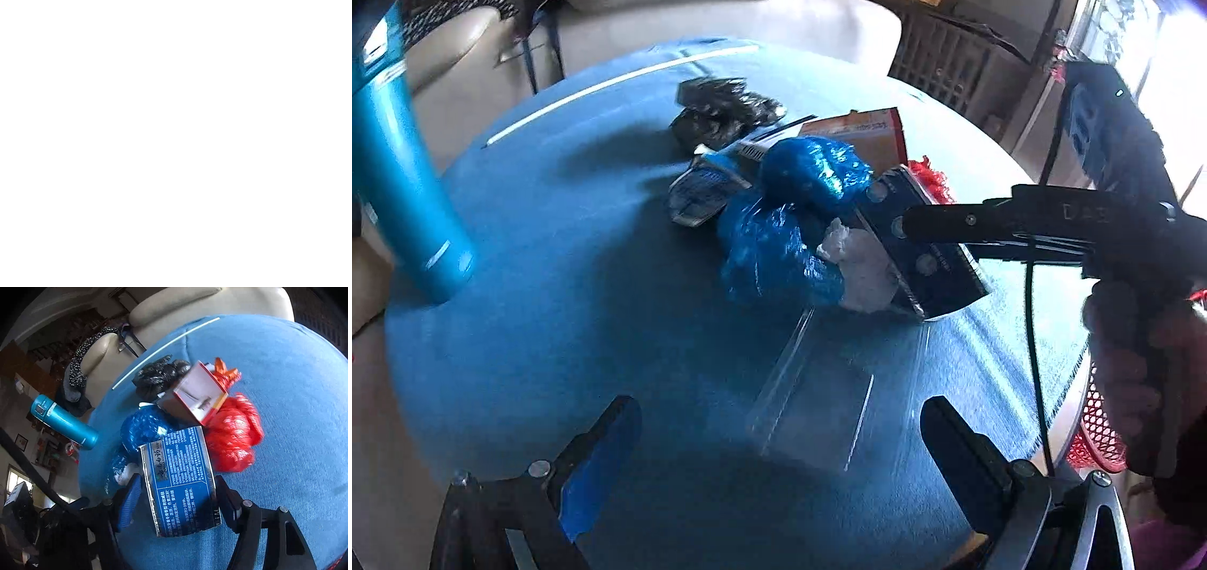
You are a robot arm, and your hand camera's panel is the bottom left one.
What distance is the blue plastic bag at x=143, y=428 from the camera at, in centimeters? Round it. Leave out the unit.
13
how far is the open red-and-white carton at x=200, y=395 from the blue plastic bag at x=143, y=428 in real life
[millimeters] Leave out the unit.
64
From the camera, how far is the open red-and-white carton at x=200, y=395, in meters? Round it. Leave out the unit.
0.12
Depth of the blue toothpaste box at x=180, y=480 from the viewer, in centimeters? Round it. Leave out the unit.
10
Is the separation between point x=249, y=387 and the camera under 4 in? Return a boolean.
False
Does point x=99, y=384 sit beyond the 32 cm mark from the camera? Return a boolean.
True
